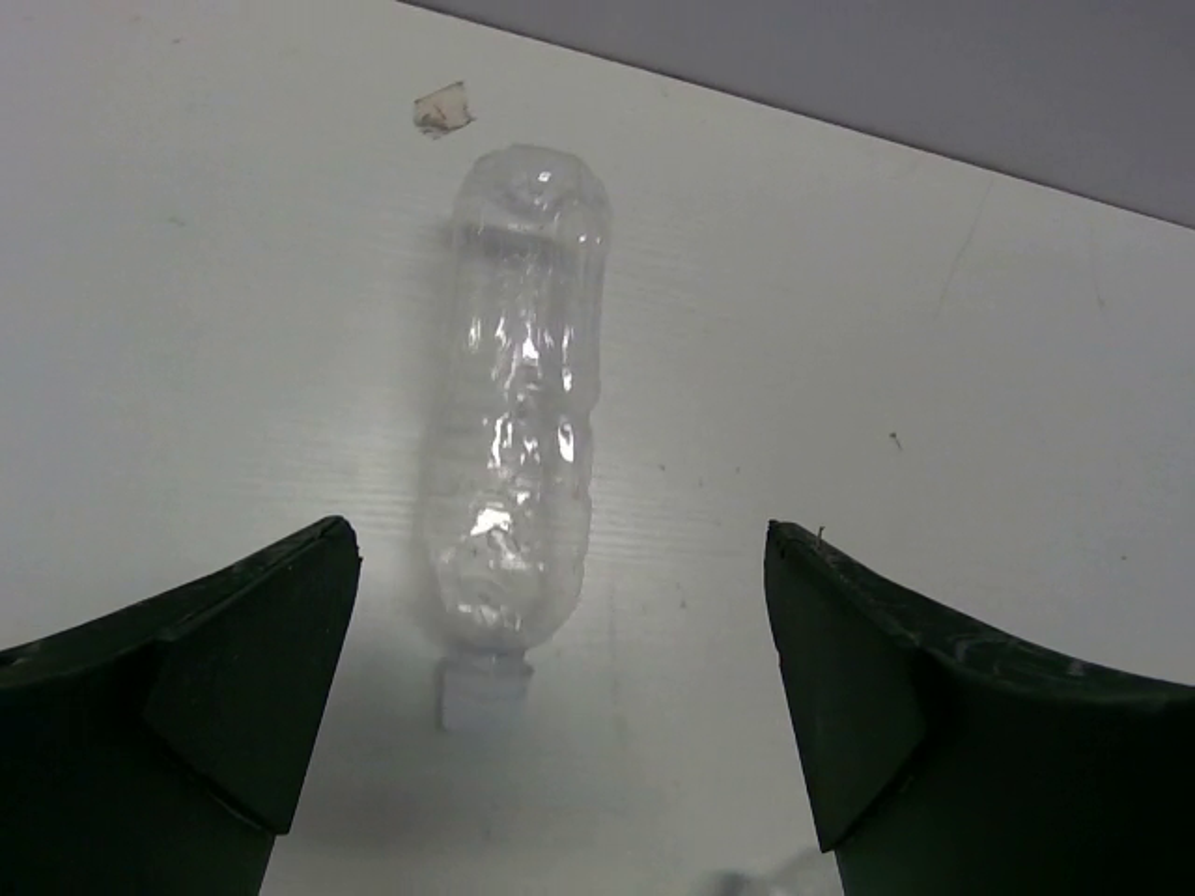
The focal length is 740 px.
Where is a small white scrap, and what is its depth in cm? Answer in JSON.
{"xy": [441, 112], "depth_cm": 32.6}
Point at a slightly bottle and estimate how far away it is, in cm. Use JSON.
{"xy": [512, 448], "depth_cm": 29.0}
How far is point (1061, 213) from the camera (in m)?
0.418
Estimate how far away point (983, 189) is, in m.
0.404
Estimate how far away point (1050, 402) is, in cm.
39.0
